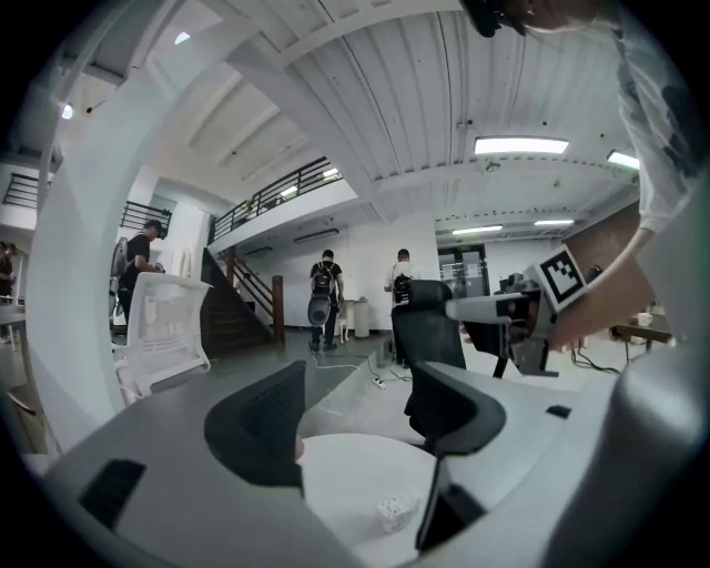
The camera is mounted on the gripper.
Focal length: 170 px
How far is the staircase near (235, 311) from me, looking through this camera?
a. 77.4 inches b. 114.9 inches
b
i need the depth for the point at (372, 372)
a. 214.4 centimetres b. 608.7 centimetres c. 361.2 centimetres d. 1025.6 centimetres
a
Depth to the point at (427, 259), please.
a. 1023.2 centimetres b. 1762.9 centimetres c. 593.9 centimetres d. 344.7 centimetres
d
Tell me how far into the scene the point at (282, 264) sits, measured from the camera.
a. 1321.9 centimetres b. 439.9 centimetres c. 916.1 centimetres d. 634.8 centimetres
b
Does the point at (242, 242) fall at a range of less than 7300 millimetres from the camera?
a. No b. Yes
b
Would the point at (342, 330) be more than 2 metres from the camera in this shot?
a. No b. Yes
b
